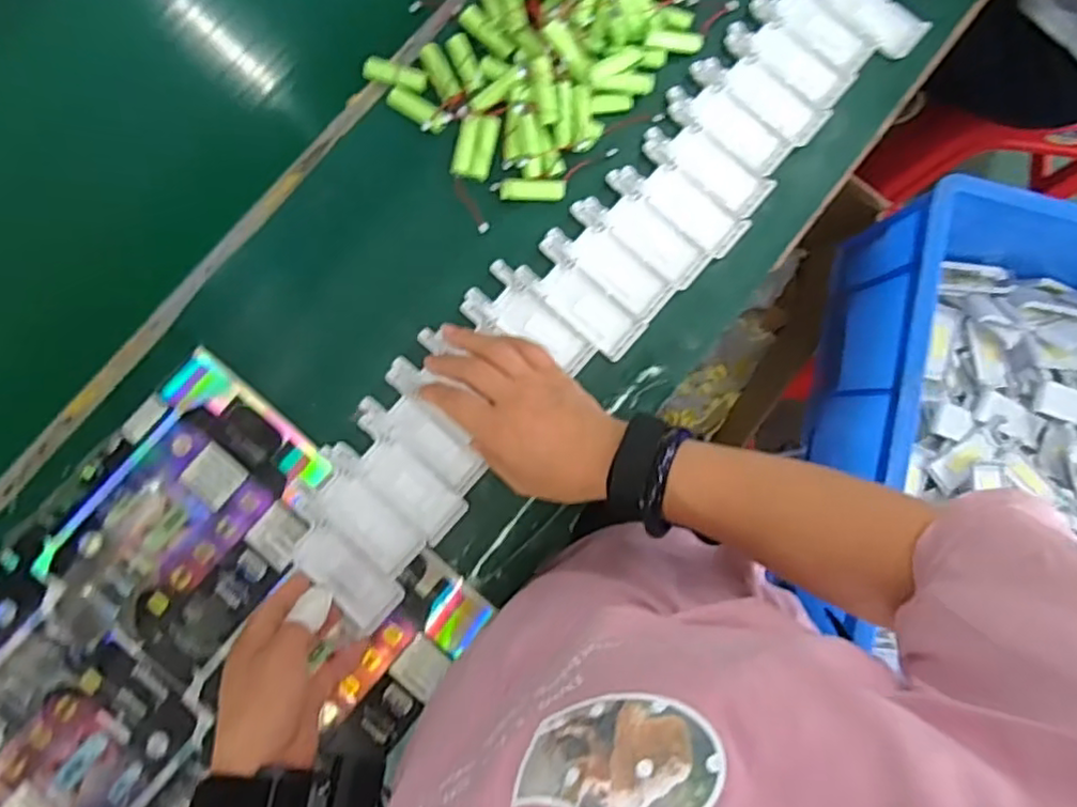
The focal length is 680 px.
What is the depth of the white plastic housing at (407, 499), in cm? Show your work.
Edge pixels: (369, 449), (452, 528)
Actual size ≈ 8.7 cm
Apparent size = √((452 − 369)² + (528 − 449)²) = 115 px
Distance from the camera = focal length × actual size / apparent size = 680 × 8.7 / 115 = 51.4 cm
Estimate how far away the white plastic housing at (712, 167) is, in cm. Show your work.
Edge pixels: (664, 140), (758, 206)
Actual size ≈ 9.4 cm
Apparent size = √((758 − 664)² + (206 − 140)²) = 115 px
Distance from the camera = focal length × actual size / apparent size = 680 × 9.4 / 115 = 55.6 cm
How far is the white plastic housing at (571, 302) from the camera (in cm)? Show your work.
Edge pixels: (540, 244), (639, 335)
Actual size ≈ 10.6 cm
Apparent size = √((639 − 540)² + (335 − 244)²) = 134 px
Distance from the camera = focal length × actual size / apparent size = 680 × 10.6 / 134 = 53.8 cm
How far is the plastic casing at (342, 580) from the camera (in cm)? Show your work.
Edge pixels: (302, 536), (390, 615)
Actual size ≈ 8.8 cm
Apparent size = √((390 − 302)² + (615 − 536)²) = 118 px
Distance from the camera = focal length × actual size / apparent size = 680 × 8.8 / 118 = 50.7 cm
